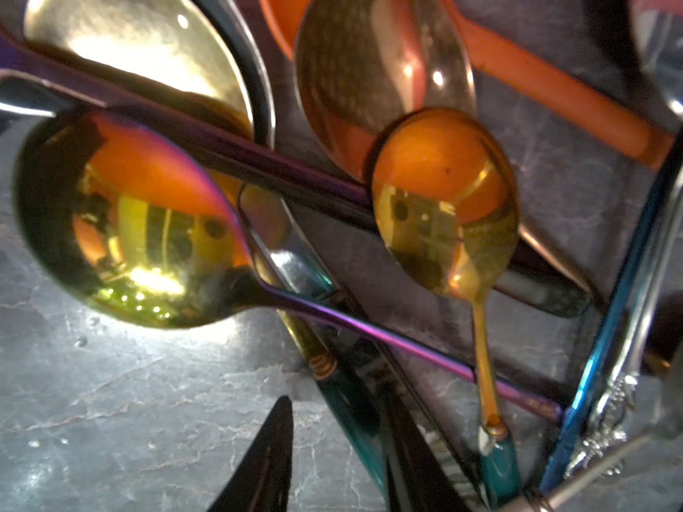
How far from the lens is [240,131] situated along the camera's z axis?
0.241ft

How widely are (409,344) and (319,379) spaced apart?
31 mm

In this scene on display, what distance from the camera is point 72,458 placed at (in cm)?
10.2

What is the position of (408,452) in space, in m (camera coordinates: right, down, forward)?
(0.016, 0.045, 0.071)

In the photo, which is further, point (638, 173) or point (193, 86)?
point (638, 173)

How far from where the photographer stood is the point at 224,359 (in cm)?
9.7

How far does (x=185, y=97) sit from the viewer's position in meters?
0.069

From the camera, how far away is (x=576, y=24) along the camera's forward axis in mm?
77

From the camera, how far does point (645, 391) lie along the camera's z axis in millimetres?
120

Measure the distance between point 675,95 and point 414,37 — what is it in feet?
0.206

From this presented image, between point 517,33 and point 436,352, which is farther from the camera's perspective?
point 436,352

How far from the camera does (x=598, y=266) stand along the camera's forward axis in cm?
10.1

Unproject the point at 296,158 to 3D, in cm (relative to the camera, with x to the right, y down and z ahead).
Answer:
(-1.3, -2.6, 8.0)

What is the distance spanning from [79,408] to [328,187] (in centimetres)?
10.9

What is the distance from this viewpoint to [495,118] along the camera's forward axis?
82mm

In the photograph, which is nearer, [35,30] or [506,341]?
[35,30]

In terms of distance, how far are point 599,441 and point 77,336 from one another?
0.644ft
